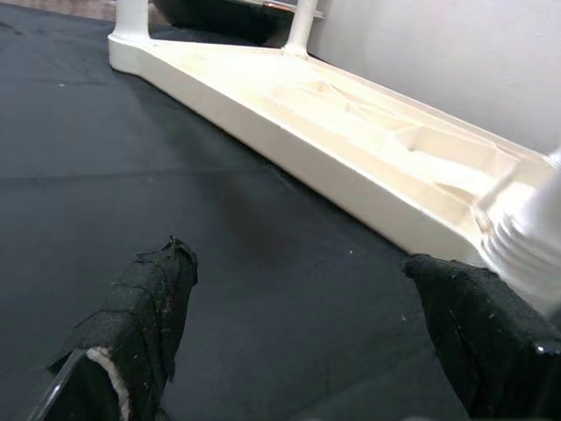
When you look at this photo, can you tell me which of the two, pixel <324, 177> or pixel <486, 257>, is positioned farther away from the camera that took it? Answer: Pixel <324, 177> is deeper.
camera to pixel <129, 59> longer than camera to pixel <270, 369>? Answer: yes
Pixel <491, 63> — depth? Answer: I'd say 59.9 cm.
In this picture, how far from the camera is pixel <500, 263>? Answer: Roughly 22.3 cm.
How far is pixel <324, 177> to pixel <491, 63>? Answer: ~48.5 cm
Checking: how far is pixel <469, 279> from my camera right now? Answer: Depth: 7.8 cm.
